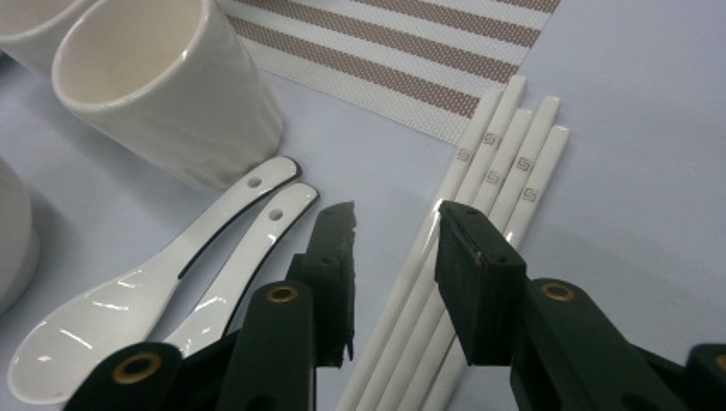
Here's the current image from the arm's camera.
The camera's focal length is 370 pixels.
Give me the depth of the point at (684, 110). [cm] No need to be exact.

Roughly 14cm from the viewpoint.

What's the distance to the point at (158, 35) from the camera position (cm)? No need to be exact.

I'd say 15cm.

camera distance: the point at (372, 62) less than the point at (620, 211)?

no

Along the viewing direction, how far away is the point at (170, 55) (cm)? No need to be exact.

The camera is 16cm from the point at (170, 55).

